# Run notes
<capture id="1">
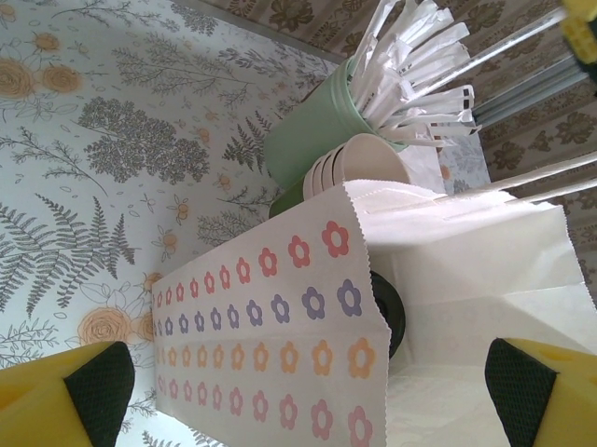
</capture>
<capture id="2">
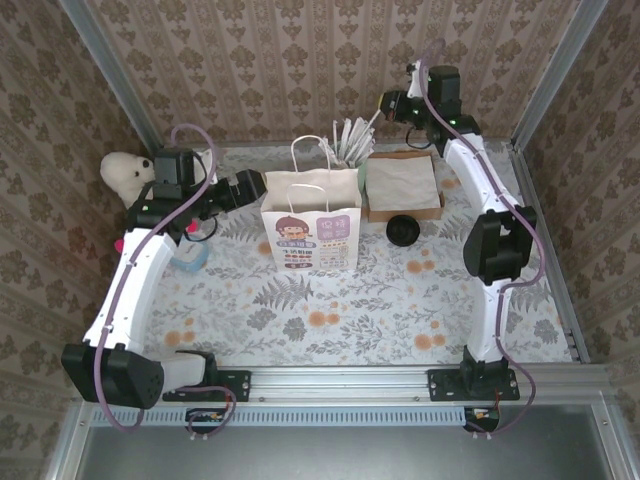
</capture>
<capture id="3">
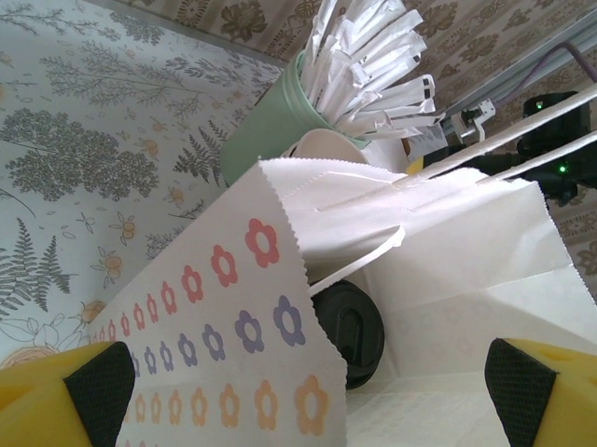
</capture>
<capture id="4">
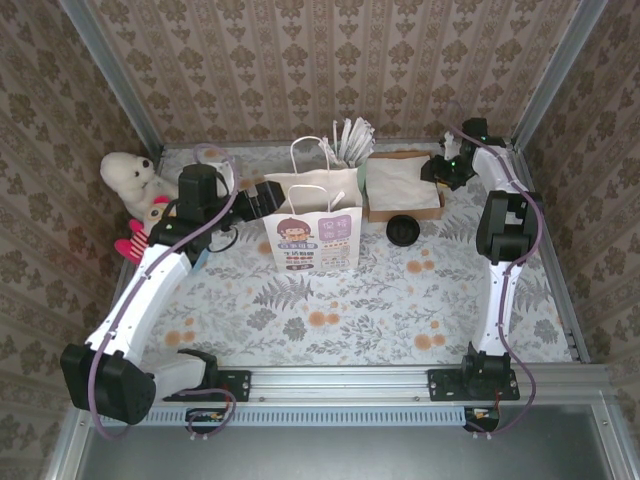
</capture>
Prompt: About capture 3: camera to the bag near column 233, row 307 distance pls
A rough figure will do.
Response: about 12 cm

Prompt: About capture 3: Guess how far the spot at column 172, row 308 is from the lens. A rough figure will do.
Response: about 15 cm

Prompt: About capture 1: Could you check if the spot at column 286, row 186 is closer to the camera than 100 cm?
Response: yes

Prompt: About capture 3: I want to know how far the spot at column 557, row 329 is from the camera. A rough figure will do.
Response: about 22 cm

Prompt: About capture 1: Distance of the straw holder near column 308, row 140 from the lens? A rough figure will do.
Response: about 39 cm

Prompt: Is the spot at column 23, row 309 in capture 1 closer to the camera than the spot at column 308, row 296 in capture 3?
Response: no

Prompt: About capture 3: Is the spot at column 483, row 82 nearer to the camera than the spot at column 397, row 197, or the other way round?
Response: the spot at column 397, row 197

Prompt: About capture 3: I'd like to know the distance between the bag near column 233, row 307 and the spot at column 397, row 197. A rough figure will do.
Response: about 11 cm

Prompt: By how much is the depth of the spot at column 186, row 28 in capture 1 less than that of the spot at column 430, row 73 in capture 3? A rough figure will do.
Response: 27 cm

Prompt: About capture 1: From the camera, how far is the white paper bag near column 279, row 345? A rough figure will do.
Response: about 16 cm

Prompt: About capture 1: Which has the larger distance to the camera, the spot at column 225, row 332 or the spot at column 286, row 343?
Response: the spot at column 225, row 332

